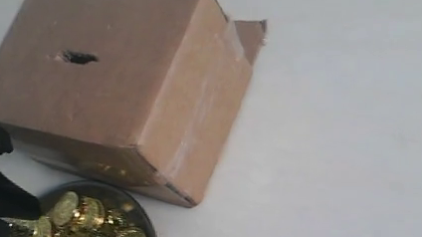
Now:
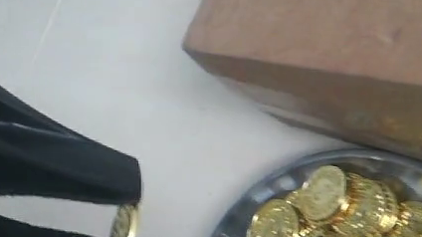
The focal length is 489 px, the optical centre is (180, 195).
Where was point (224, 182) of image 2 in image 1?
hidden
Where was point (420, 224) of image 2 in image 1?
[116, 221]
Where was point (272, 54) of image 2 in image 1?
[18, 121]
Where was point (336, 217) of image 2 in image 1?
[72, 222]
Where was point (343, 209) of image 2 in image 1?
[76, 217]
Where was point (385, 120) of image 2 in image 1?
[85, 160]
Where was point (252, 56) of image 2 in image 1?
[7, 122]
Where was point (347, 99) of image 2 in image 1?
[62, 148]
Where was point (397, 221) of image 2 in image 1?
[104, 221]
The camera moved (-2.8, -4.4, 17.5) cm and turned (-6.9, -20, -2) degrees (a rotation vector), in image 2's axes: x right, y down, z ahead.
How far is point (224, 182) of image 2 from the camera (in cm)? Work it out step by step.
In image 1: hidden, so can't triangulate
Estimated depth ≈ 38.6 cm
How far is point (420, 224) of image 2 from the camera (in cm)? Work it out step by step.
In image 1: (116, 221)
Lens distortion: small
Without the rotation = (116, 221) rotated by (6.9, 20, 2) degrees = (289, 162)
Parallax in x = 289 − 420 = -131 px
Pixels from centre = 289 − 180 = 109 px
Depth = (focal length × move right − pixels from centre × move ahead) / parallax = (489 × (-2.8) − 109 × 17.5) / (-131) = (-1369.2 − 1907.5) / (-131) = -3276.7 / (-131) = 25.0 cm
